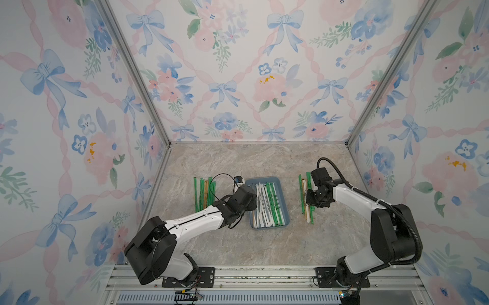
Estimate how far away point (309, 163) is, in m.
1.139
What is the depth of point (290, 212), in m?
0.942
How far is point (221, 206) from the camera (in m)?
0.626
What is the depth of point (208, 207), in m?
0.595
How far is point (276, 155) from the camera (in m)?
1.178
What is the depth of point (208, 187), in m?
1.026
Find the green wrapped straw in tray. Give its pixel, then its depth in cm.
(270, 189), 100.5 cm
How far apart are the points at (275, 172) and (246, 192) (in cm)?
47.4
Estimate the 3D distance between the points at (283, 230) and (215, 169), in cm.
49.8
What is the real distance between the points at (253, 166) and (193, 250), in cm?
53.3
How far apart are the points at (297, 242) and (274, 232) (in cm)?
10.6
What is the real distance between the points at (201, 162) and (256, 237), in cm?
53.6
